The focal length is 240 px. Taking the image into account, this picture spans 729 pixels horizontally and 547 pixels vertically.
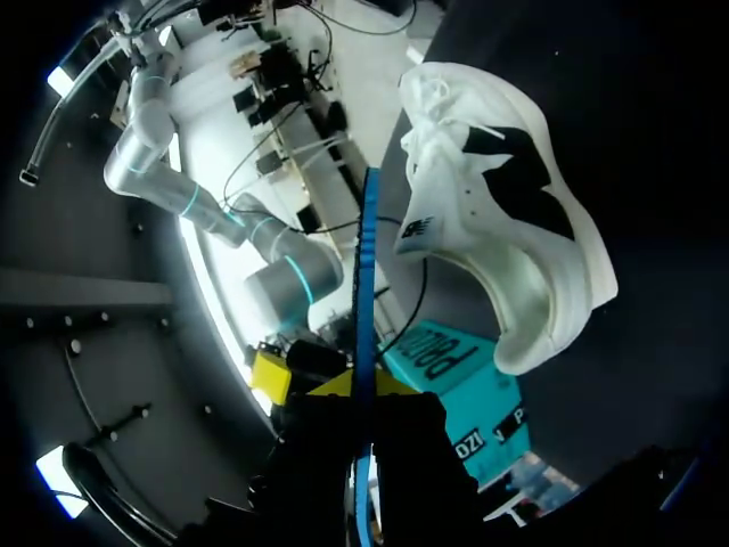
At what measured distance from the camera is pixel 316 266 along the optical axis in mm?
410

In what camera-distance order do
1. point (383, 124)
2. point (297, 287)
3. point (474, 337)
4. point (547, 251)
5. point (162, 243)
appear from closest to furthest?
point (547, 251) < point (297, 287) < point (474, 337) < point (383, 124) < point (162, 243)

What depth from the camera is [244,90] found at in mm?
2917

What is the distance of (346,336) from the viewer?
9.200 feet

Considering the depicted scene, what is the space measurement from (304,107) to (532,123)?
4.389 m

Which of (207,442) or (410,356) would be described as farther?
(207,442)

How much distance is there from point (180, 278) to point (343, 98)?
10.047 feet

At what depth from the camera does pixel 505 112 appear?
0.398 ft

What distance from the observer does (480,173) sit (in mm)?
135

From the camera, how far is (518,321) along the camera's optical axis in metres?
0.161

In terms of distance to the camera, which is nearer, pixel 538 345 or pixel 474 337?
pixel 538 345

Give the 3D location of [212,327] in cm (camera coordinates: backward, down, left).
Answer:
(-249.1, 59.1, 187.2)

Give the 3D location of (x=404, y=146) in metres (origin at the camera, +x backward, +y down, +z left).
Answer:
(-0.191, -0.120, -0.036)

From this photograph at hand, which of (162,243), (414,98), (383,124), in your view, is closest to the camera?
(414,98)

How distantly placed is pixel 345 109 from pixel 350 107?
143 millimetres

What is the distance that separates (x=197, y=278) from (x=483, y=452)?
127.40 inches

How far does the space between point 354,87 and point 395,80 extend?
0.741 meters

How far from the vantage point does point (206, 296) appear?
2.573m

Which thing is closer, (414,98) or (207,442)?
(414,98)

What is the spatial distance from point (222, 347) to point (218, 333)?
0.580ft

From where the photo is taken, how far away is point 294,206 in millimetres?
3133

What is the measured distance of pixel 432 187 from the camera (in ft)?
0.508

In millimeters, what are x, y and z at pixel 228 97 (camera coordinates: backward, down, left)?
(-2987, -3418, 2562)
